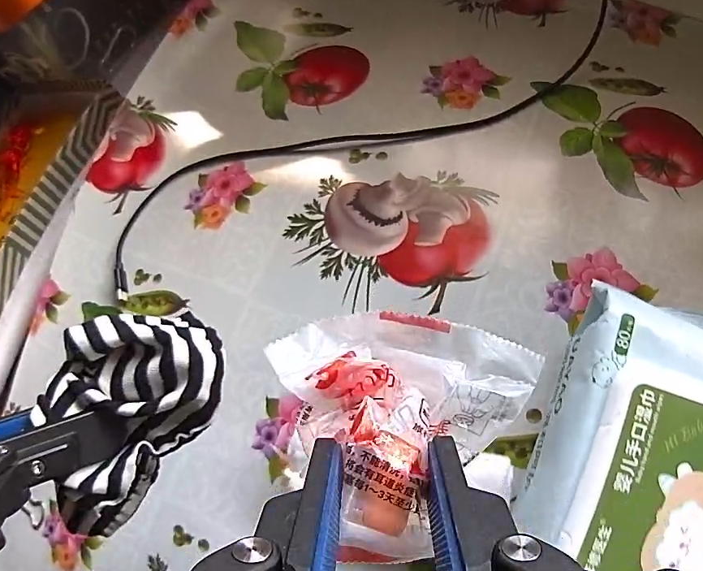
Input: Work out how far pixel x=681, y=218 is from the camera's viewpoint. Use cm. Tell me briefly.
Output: Looks like 24.2 cm.
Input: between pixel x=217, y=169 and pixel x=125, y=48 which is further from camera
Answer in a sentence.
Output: Pixel x=125, y=48, it's more distant.
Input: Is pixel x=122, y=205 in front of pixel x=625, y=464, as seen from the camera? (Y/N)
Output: N.
